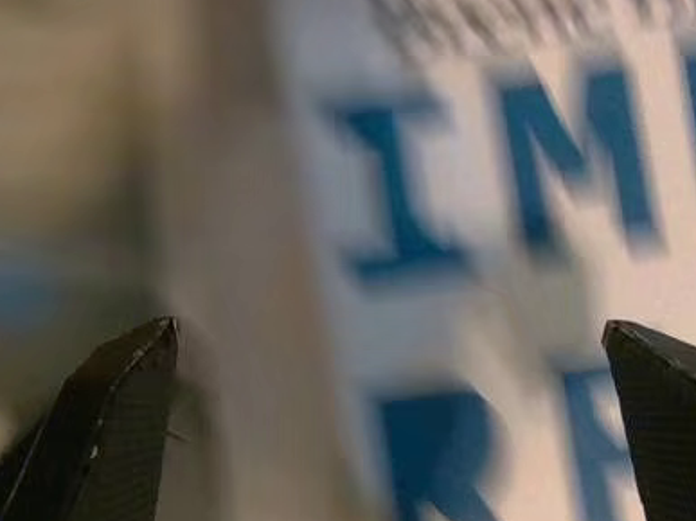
From the viewpoint of this photo, point column 430, row 460 is 0.142 metres away.
The image puts point column 520, row 288 at a depth of 0.143 metres.
In this image, the depth of point column 432, row 132 is roughly 0.147 metres.
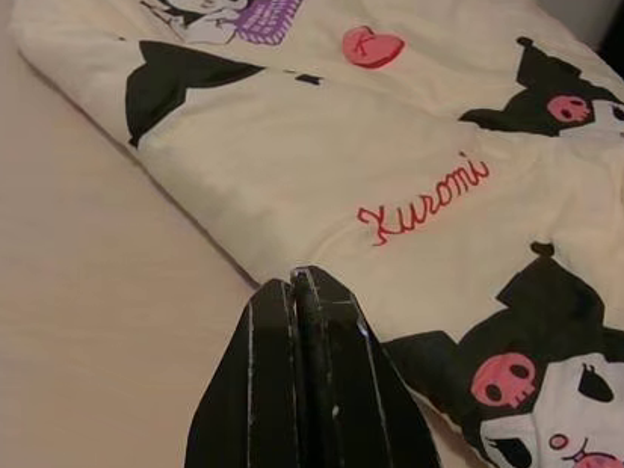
From the viewpoint of this photo, point column 133, row 357 is 0.499 metres away.
The image puts point column 515, row 441 at a depth of 0.421 metres.
In this image, the depth of point column 298, row 278 is roughly 0.098 metres.
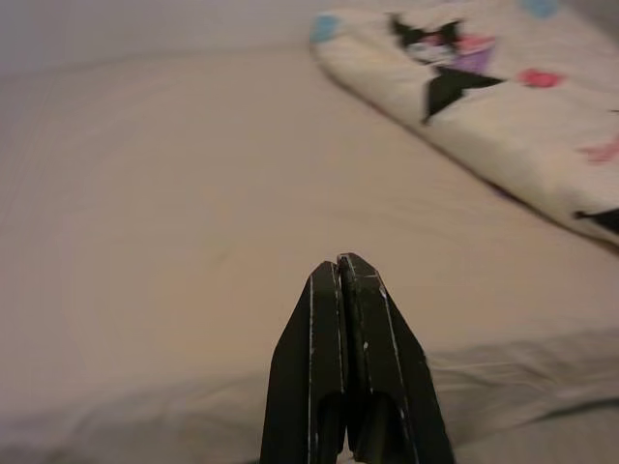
From the viewpoint of this photo, point column 590, row 238 is 0.598 metres away.
The image puts point column 142, row 445 at a depth of 0.441 metres.
In this image, the depth of point column 455, row 92 is roughly 0.700 metres.
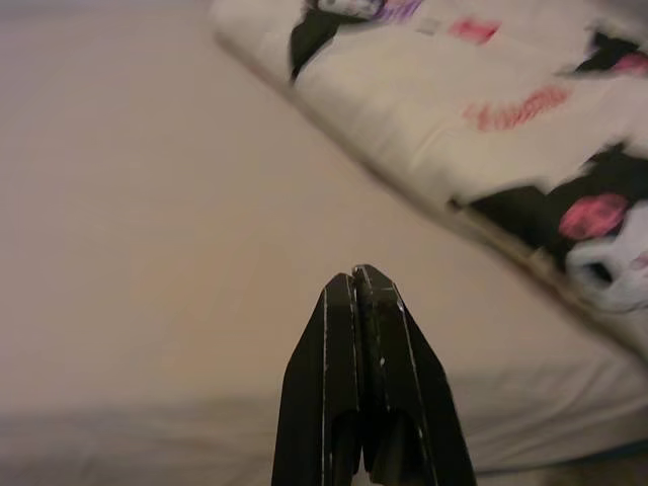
From the viewpoint of this photo, point column 484, row 27 is 0.659 metres away.
The image puts point column 340, row 102 at a depth of 0.506 metres.
In this image, the depth of point column 377, row 292 is roughly 0.083 metres.
